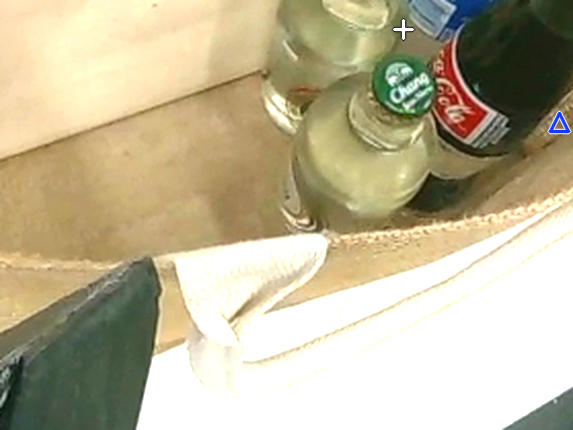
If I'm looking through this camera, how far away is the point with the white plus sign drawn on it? about 15 inches
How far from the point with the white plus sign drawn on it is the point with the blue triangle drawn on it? about 3 inches
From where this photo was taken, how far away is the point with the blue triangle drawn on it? about 14 inches
